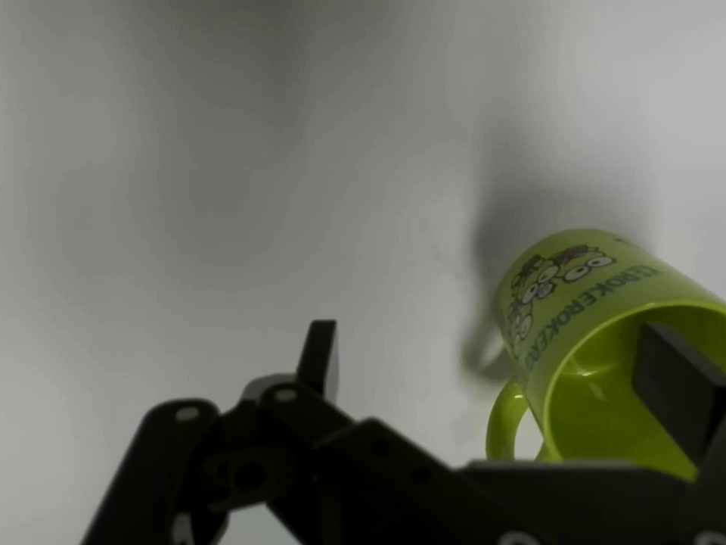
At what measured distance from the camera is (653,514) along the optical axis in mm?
84

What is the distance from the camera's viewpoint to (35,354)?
31.0cm

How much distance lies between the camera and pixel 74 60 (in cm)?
25.7

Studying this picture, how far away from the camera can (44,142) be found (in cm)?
27.0

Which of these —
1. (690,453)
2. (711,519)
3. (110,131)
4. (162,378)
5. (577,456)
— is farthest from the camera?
(162,378)

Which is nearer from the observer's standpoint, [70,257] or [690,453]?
[690,453]

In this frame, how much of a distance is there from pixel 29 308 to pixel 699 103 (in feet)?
1.142

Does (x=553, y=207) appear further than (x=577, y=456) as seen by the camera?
Yes

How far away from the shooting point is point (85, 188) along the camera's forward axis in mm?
277

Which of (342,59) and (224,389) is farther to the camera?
(224,389)

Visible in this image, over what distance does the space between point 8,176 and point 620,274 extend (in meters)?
0.283

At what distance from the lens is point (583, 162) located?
261mm

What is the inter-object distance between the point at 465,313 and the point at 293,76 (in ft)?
0.476

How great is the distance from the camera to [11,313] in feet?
0.993

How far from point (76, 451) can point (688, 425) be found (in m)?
0.325

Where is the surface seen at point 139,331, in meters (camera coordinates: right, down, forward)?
(-0.120, 0.032, 0.303)

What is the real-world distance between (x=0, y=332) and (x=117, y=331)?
0.063m

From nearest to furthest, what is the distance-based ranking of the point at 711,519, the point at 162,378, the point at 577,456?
the point at 711,519, the point at 577,456, the point at 162,378

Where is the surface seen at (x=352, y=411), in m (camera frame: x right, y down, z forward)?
(-0.006, 0.079, 0.315)

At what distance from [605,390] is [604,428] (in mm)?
29

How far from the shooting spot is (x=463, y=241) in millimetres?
278

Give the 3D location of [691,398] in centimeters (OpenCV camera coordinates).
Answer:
(7.8, 3.0, 12.8)

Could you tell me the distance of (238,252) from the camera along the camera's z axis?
0.285 metres
